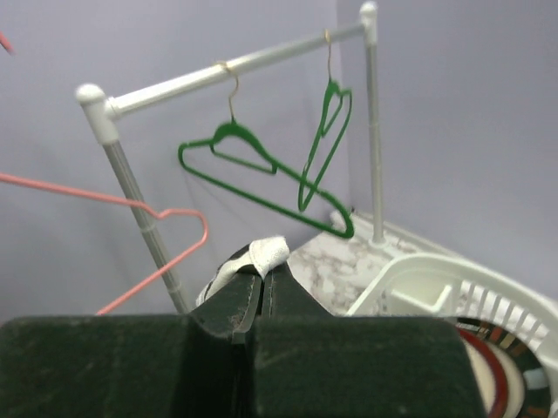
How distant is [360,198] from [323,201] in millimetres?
132

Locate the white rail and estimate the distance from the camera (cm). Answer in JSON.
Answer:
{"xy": [235, 63], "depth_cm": 47.3}

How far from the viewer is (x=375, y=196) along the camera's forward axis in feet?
2.67

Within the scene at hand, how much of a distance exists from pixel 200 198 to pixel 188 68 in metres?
0.27

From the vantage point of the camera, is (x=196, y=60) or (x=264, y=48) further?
(x=264, y=48)

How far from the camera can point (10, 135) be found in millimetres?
526

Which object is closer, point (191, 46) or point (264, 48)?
point (191, 46)

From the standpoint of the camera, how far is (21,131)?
53.3 centimetres

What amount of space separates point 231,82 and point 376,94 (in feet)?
0.97

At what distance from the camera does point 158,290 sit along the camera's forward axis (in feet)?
2.58

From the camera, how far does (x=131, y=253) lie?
0.71 meters

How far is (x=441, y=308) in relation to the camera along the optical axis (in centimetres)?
61.8

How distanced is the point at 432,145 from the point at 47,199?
0.79m

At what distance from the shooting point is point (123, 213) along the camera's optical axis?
2.212ft

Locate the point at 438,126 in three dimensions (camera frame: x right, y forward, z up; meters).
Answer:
(0.344, 0.746, 0.185)

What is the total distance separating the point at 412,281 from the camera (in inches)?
26.24

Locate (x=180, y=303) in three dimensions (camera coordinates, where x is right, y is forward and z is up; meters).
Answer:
(-0.163, 0.554, -0.150)

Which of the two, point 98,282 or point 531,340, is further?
point 98,282
